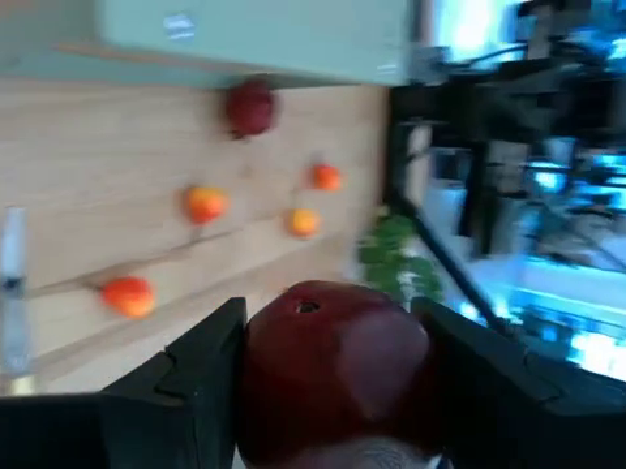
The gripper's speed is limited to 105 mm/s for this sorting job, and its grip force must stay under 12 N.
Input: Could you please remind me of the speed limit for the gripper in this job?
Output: 105 mm/s
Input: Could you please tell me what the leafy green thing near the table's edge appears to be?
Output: It appears to be a plant or a bunch of green leaves.
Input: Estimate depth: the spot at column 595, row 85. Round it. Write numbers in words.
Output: Sixteen inches.
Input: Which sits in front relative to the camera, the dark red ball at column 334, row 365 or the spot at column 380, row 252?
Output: The dark red ball at column 334, row 365.
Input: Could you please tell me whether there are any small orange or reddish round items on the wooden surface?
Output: Yes, there are several small orange and reddish round items on the wooden surface.
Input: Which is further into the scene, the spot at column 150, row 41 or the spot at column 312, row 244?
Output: The spot at column 312, row 244.
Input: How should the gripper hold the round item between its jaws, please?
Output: Gently and evenly, without squeezing hard.
